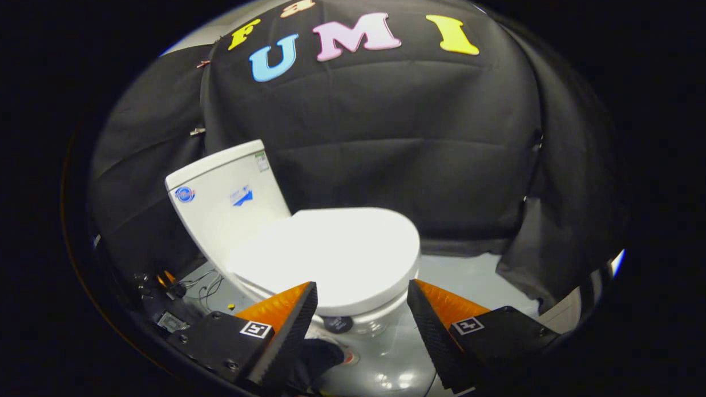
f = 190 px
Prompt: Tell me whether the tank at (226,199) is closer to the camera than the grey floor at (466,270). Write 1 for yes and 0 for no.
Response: 1

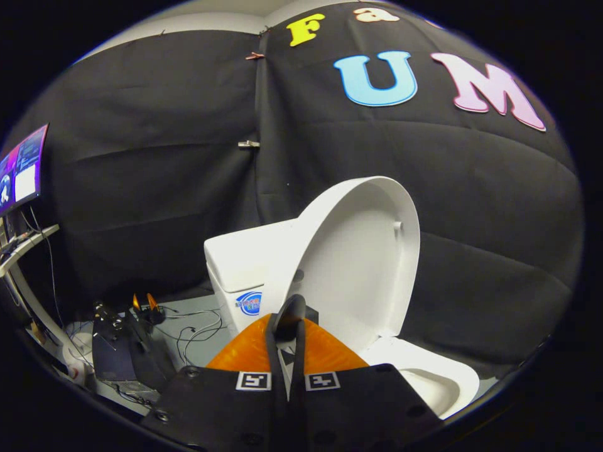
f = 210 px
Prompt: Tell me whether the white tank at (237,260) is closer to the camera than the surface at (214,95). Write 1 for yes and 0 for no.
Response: 1

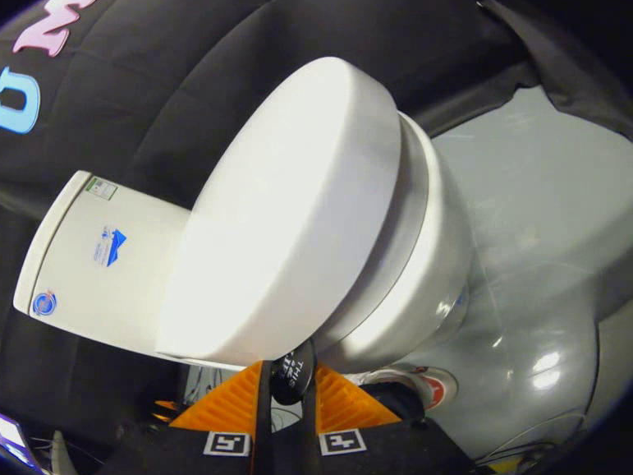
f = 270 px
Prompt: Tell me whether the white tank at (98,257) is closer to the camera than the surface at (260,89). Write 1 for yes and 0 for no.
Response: 1

